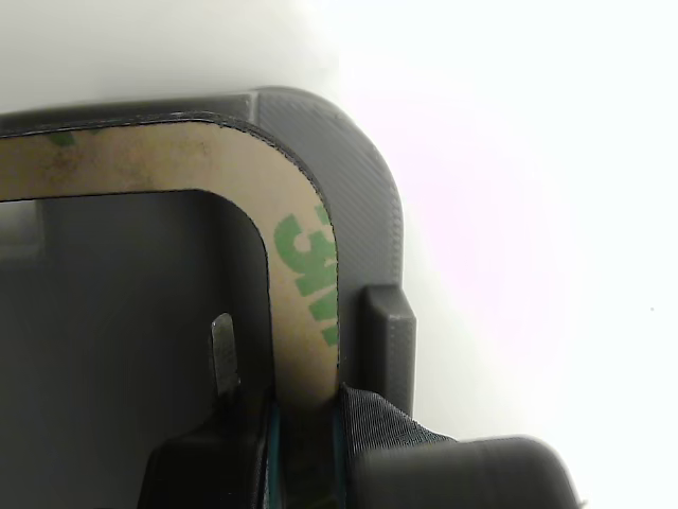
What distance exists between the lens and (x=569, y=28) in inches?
8.06

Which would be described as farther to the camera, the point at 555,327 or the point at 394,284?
the point at 555,327

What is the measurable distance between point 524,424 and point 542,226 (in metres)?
0.069

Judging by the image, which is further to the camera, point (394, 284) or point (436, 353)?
point (436, 353)

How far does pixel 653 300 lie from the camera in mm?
231

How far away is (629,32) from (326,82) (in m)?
0.099

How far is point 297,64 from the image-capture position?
20.3 cm

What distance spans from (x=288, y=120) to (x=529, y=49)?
90mm

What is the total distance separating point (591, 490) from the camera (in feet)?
0.820

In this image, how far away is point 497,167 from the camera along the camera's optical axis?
0.215 meters

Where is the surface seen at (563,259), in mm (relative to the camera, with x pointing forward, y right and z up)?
(224, 67, 4)

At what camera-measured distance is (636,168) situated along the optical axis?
0.715 feet

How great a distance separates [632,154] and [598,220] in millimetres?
25

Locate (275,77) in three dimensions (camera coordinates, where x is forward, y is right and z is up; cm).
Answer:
(20.3, -2.2, 5.6)

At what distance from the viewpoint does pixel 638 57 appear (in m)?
0.208

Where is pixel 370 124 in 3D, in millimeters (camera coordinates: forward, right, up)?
(209, 6, 43)

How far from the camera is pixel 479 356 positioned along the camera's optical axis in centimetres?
23.1

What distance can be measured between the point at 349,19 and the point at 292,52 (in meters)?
0.019

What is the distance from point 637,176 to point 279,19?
123 millimetres

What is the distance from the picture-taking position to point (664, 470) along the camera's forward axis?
9.90 inches
